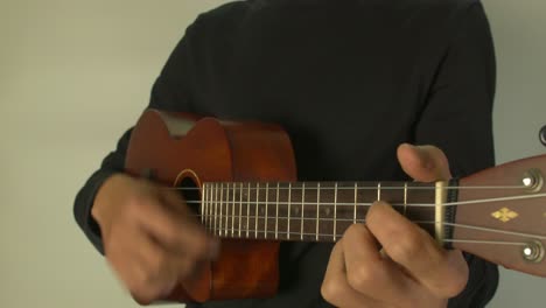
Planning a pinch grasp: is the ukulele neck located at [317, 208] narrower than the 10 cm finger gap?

yes

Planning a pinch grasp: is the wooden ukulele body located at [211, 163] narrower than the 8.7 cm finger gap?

no

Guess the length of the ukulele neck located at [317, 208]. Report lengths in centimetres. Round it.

21

